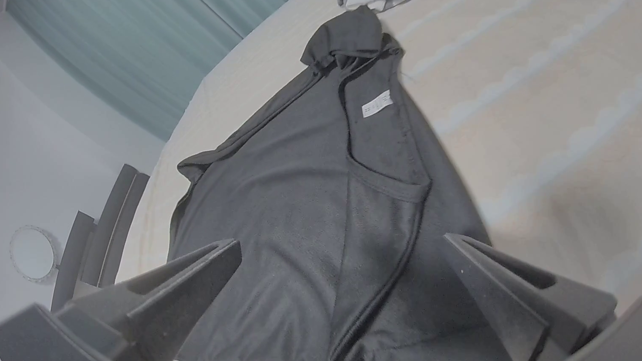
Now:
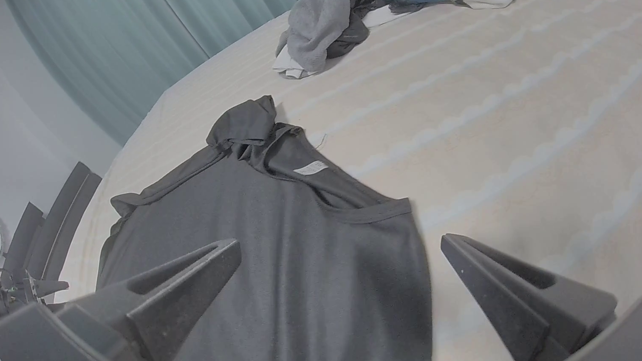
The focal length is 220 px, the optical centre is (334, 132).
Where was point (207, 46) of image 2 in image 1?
[240, 27]
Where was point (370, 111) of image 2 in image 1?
[501, 17]
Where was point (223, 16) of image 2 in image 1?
out of view
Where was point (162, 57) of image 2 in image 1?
[195, 47]
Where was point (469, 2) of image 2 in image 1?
out of view
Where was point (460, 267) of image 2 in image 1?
on the gripper
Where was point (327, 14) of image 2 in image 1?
out of view
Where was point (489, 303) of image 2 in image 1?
on the gripper
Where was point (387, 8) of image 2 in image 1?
out of view
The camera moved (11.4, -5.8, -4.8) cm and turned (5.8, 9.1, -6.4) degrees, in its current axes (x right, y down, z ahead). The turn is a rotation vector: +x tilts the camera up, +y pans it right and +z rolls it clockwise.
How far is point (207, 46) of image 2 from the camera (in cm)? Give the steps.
Match in image 1: (240, 27)
Lens distortion: too large to triangulate
Estimated depth ≈ 143.6 cm
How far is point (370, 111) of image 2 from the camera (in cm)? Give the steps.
Match in image 1: (501, 17)
Lens distortion: too large to triangulate
Estimated depth ≈ 27.1 cm
